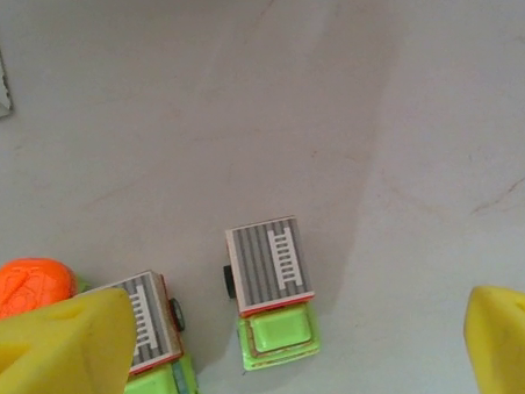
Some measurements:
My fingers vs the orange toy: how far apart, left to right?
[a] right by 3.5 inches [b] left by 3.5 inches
b

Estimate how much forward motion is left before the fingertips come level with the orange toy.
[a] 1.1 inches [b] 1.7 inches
b

